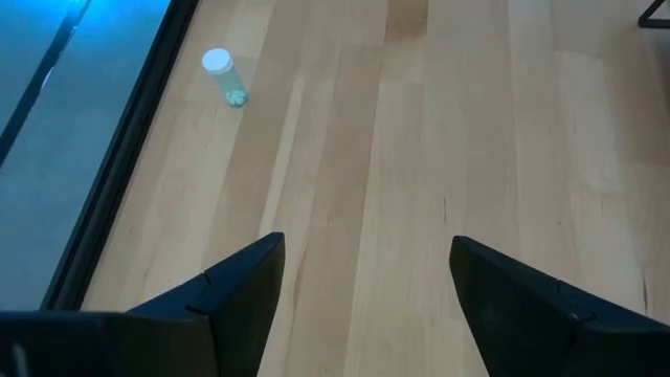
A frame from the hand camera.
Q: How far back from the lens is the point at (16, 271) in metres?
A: Roughly 1.202 m
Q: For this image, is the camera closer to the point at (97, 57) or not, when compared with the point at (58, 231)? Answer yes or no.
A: No
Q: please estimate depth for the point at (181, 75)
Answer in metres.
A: Roughly 0.393 m
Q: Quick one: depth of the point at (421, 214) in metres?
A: Roughly 0.315 m
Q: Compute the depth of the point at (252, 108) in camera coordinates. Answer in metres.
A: Roughly 0.370 m
